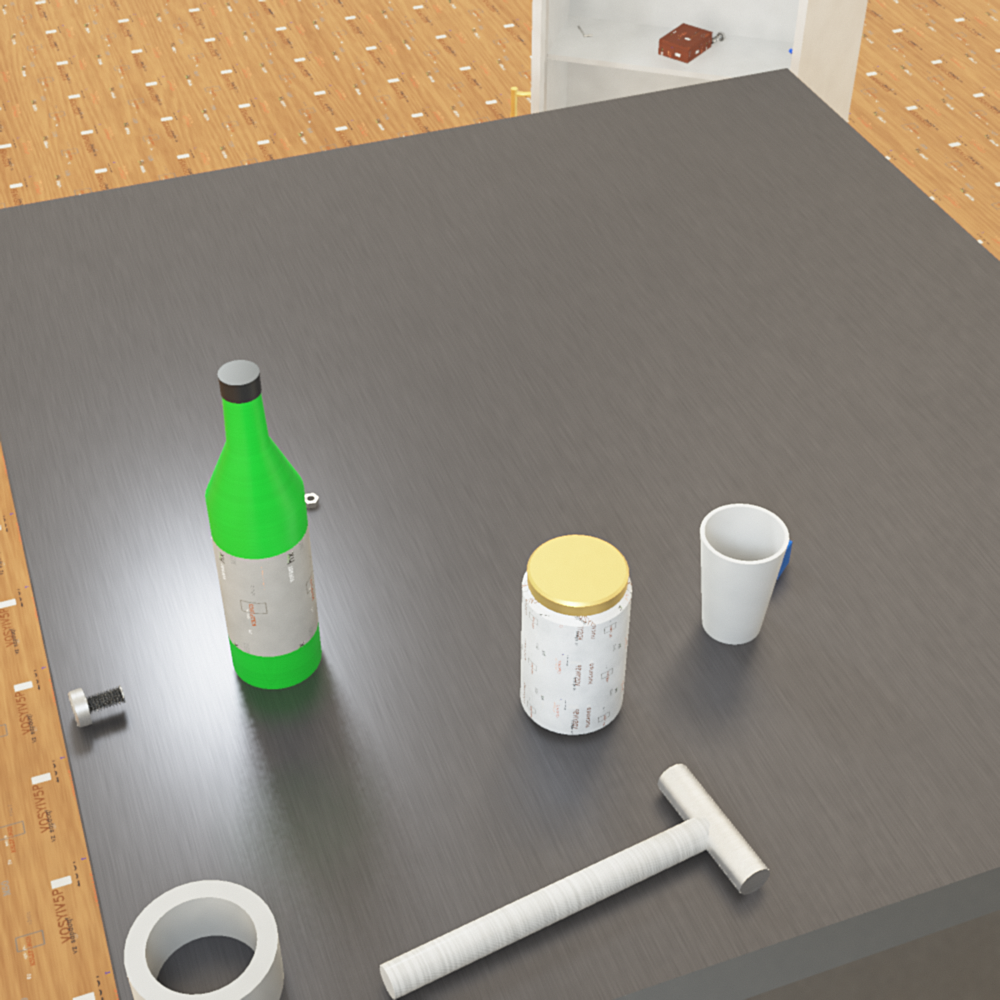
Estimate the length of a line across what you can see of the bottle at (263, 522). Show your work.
True span ≈ 7.3 cm
Endpoints: (211, 531), (306, 516)
Span in the image = √((306 − 211)² + (531 − 516)²) = 96 px
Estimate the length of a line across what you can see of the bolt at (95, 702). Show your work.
True span ≈ 4.2 cm
Endpoints: (73, 710), (123, 693)
Span in the image = √((123 − 73)² + (710 − 693)²) = 53 px
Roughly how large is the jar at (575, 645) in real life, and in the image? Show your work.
True span ≈ 16.4 cm
Endpoints: (574, 733), (577, 535)
Span in the image = √((577 − 574)² + (733 − 535)²) = 198 px
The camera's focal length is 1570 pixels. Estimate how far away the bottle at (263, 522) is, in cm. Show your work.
Depth = focal length × true span / span in the image = 1570 × 7.3 / 96 = 119.4 cm
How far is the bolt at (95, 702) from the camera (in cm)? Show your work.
Depth = focal length × true span / span in the image = 1570 × 4.2 / 53 = 124.4 cm
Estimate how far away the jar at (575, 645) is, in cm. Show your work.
Depth = focal length × true span / span in the image = 1570 × 16.4 / 198 = 130.0 cm
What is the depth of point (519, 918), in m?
1.113
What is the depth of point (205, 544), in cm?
143.4
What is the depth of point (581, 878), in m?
1.137
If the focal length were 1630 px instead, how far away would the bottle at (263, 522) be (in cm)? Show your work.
Depth = focal length × true span / span in the image = 1630 × 7.3 / 96 = 123.9 cm
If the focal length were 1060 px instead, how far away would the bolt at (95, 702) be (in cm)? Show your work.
Depth = focal length × true span / span in the image = 1060 × 4.2 / 53 = 84.0 cm
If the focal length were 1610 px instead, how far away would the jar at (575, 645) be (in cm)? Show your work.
Depth = focal length × true span / span in the image = 1610 × 16.4 / 198 = 133.4 cm
